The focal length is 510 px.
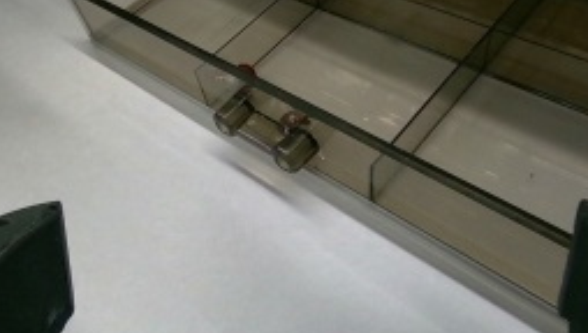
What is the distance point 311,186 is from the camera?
0.158m

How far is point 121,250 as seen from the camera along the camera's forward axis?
14.9cm

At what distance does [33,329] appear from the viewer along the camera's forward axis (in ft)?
0.225

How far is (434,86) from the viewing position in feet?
0.585

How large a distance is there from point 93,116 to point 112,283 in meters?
0.074

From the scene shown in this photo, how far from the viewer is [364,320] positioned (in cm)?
12.9

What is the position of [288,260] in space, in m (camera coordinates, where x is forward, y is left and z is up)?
(0.142, 0.002, -0.027)

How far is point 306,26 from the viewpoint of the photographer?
20.7 centimetres

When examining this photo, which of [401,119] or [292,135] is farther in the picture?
[401,119]

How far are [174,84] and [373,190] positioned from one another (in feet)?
0.298

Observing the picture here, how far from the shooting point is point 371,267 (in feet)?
0.454

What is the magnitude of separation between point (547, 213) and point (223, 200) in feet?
0.307

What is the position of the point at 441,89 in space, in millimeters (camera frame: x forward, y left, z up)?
(153, -44, 23)

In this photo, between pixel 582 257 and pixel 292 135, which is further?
pixel 292 135

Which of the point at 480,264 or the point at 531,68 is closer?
the point at 480,264

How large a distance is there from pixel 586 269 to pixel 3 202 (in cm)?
16.9

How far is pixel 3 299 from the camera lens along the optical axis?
62 mm
